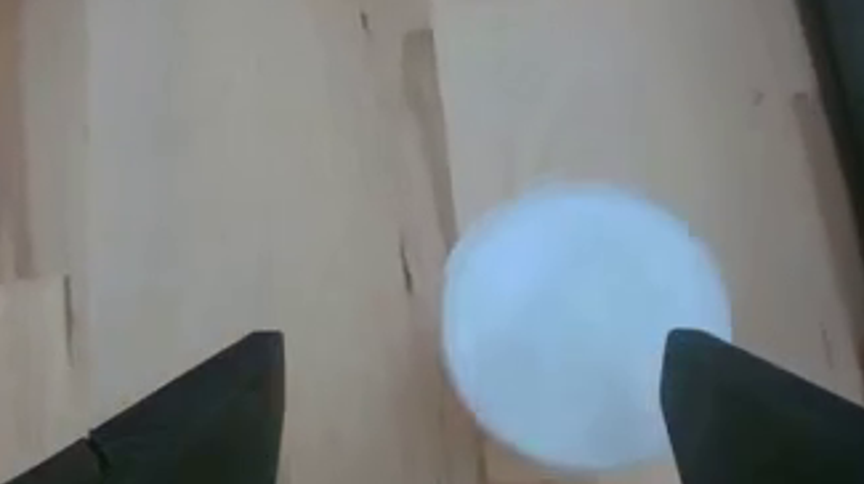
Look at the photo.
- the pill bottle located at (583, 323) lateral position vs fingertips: right 1.8cm
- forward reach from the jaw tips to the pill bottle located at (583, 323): 2.3cm
